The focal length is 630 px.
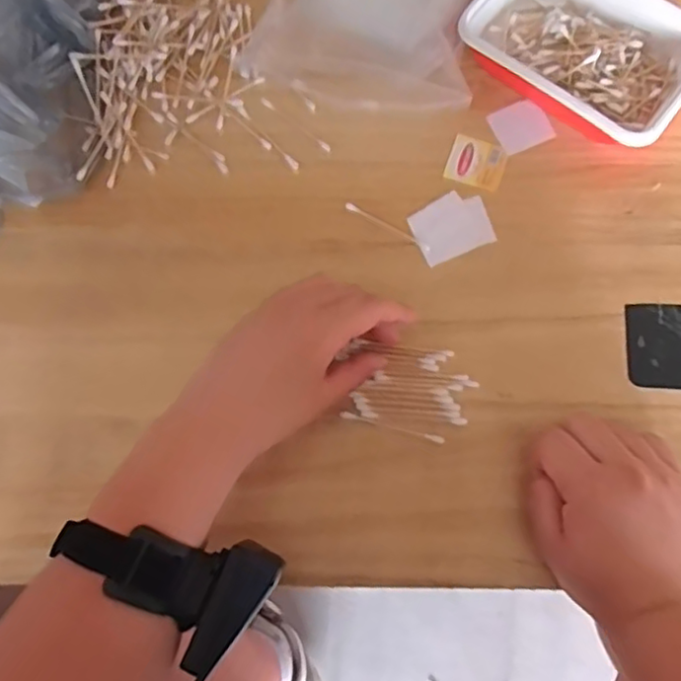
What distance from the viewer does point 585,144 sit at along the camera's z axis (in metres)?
0.471

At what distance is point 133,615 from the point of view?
33.9 cm

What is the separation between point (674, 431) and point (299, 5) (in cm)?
42.7

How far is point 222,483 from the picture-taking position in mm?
369

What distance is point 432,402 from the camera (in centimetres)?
43.3

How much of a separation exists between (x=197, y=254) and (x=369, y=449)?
0.194m

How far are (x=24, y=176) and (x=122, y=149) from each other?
0.073 m

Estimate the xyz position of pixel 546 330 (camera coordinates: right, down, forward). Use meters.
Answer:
(0.146, -0.007, 0.441)

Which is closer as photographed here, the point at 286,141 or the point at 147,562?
the point at 147,562

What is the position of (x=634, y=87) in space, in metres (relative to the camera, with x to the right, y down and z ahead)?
(0.220, -0.190, 0.461)

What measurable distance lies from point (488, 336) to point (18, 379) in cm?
33.9

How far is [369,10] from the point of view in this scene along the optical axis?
49.8cm

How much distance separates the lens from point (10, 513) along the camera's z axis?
0.441 m

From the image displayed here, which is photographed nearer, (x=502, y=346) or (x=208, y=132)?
(x=502, y=346)

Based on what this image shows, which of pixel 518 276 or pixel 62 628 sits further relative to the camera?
pixel 518 276

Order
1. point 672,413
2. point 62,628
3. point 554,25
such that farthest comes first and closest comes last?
point 554,25
point 672,413
point 62,628

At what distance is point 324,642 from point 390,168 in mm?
681

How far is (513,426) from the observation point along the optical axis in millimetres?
427

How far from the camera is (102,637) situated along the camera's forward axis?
1.082 feet

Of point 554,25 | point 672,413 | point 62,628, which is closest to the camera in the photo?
point 62,628

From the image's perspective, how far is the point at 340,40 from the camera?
19.69 inches

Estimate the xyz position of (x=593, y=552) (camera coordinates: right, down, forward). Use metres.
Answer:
(0.143, 0.119, 0.353)

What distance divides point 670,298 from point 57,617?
422 mm
